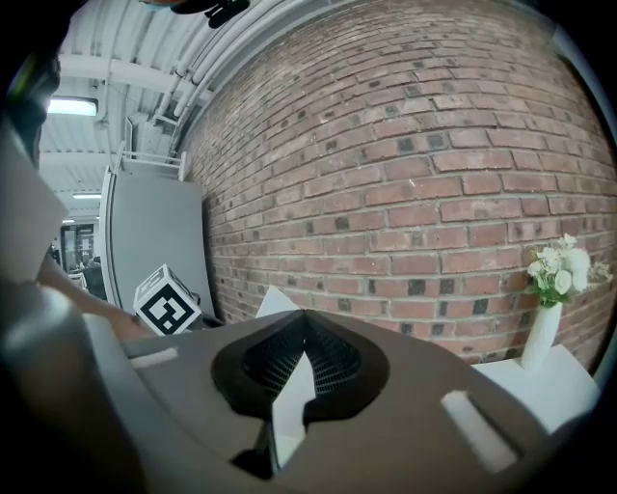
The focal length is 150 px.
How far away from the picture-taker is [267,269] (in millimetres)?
557

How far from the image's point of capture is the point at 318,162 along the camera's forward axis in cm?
40.9

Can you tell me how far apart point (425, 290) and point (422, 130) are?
0.397 meters

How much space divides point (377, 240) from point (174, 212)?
92.3 centimetres

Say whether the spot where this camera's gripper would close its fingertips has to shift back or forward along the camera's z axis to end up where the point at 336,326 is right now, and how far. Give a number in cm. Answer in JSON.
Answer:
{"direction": "back", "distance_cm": 2.8}

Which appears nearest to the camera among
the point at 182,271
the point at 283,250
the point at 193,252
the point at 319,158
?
the point at 319,158

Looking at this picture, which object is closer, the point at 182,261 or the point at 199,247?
the point at 182,261

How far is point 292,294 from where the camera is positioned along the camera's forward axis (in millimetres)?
501

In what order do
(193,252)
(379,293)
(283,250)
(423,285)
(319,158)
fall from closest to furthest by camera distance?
(423,285) → (379,293) → (319,158) → (283,250) → (193,252)

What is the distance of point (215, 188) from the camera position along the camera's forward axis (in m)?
0.764

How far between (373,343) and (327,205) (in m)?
0.381

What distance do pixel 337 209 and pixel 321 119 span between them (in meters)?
0.312

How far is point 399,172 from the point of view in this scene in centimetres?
29.9

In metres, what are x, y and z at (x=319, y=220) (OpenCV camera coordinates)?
(0.035, -0.066, 0.423)

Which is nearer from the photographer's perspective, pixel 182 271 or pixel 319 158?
pixel 319 158

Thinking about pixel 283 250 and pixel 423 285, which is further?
pixel 283 250

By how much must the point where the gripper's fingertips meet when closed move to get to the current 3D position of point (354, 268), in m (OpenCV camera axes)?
(0.132, 0.017, 0.273)

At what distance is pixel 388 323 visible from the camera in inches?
13.19

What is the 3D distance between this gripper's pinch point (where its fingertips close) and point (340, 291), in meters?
0.327

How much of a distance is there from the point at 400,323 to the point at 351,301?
14.8 cm

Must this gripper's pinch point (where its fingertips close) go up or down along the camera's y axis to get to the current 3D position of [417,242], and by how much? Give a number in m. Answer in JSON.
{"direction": "up", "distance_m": 0.054}

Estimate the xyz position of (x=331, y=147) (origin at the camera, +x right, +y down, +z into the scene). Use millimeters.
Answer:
(69, -283, 383)

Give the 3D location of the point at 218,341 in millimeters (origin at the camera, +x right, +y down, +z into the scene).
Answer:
(-44, 48, 56)

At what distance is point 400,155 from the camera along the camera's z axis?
0.292 m

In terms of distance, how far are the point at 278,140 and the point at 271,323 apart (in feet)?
1.979

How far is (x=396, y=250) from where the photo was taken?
12.63 inches

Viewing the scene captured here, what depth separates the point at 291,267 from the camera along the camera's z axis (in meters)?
0.492
